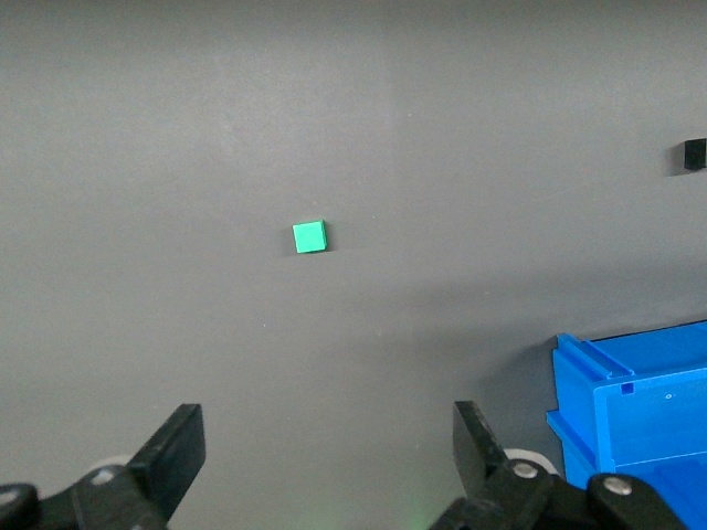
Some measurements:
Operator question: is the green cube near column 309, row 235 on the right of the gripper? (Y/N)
N

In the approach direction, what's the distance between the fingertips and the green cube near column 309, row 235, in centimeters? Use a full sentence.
For the fingertips to be even with the green cube near column 309, row 235, the arm must advance 38cm.

